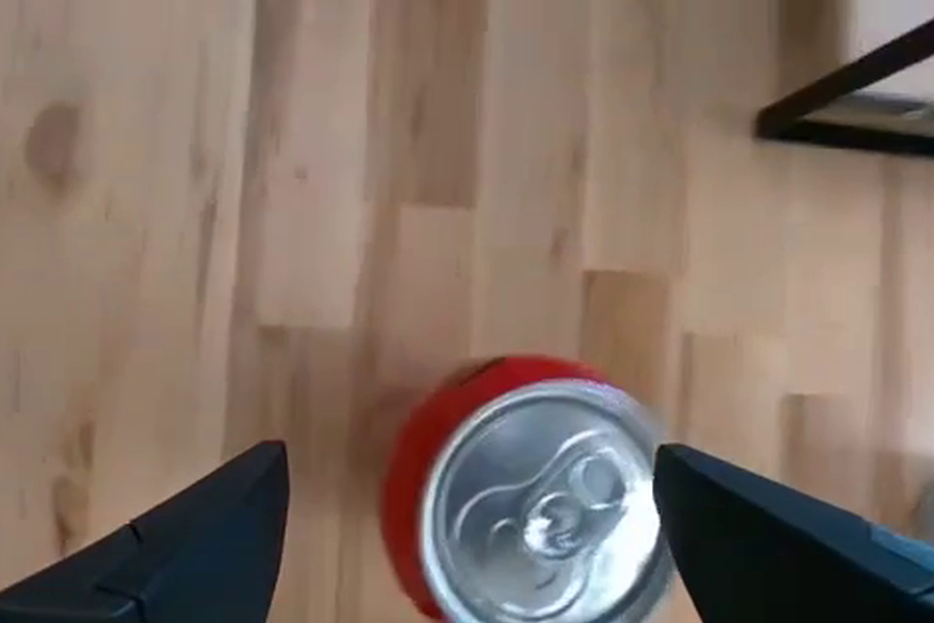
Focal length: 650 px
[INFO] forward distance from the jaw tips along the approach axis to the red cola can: 1 cm
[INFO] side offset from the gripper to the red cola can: Right 1 cm
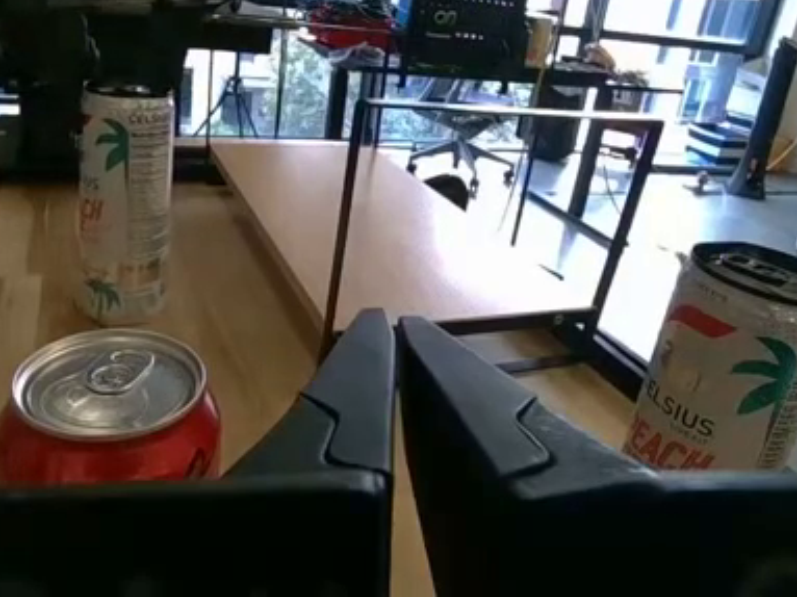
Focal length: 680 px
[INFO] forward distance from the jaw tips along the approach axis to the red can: 6 cm
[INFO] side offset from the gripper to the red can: Left 7 cm
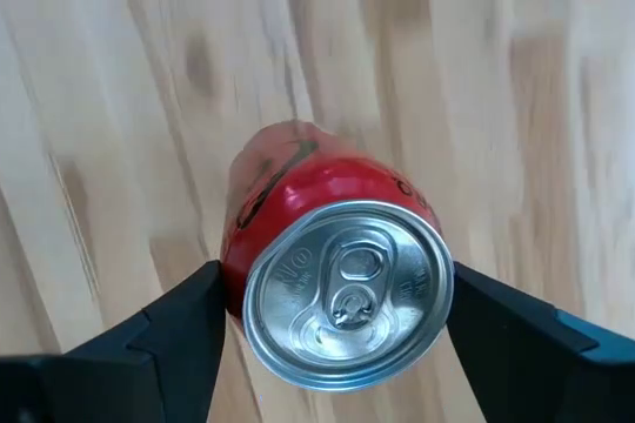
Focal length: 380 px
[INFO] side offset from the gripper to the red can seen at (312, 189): Left 1 cm
